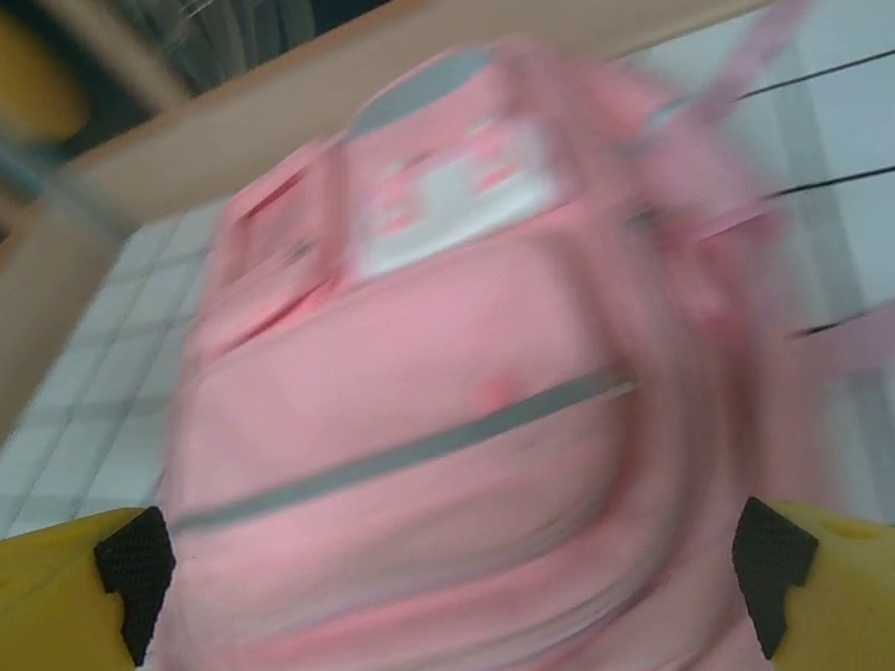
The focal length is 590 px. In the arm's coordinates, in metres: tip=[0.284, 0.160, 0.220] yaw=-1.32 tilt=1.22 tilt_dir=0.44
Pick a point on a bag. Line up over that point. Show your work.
Bag: at (454, 404)
Going straight down, the gripper lands at: (617, 650)
Gap right in the image ≈ -0.046 m
Gap up in the image ≈ 0.091 m
Image right, in the arm's axes = (cos(yaw), sin(yaw)) = (cos(-1.32), sin(-1.32)) = (0.248, -0.969)
Image up, in the arm's axes = (-sin(yaw), cos(yaw)) = (0.969, 0.248)
Move = gap right * image right + gap up * image up = -0.046 * (0.248, -0.969) + 0.091 * (0.969, 0.248) = (0.077, 0.067) m
Goal = tip + move = (0.284, 0.160) + (0.077, 0.067) = (0.361, 0.227) m
Distance to move = sqrt(0.077^2 + 0.067^2) = 0.102 m
Lined up to begin with (within 0.02 m)? 0.102 >= 0.02, so no
